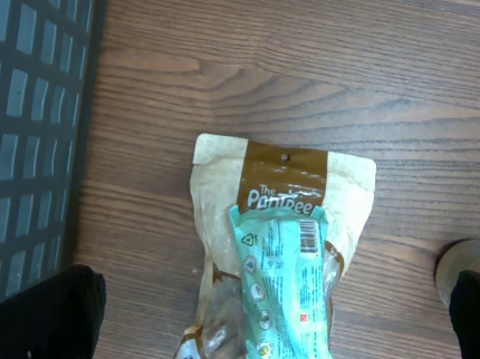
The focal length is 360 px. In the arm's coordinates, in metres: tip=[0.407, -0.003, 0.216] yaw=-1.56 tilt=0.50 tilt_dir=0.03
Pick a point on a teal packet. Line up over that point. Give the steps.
Teal packet: pixel (280, 235)
Where the gripper would land: (273, 213)
Gap right in the image ≈ 0.005 m
Gap up in the image ≈ -0.016 m
Image right, in the arm's axes = (cos(yaw), sin(yaw)) = (cos(-1.56), sin(-1.56)) = (0.011, -1.000)
Image up, in the arm's axes = (-sin(yaw), cos(yaw)) = (1.000, 0.011)
Move = gap right × image right + gap up × image up = 0.005 × (0.011, -1.000) + (-0.016) × (1.000, 0.011) = (-0.016, -0.005) m
Target = tip + move = (0.407, -0.003) + (-0.016, -0.005) = (0.391, -0.008) m
Length of the move = √((-0.016)² + (-0.005)²) = 0.017 m
Lined up already (within 0.02 m)? 0.017 < 0.02, so yes
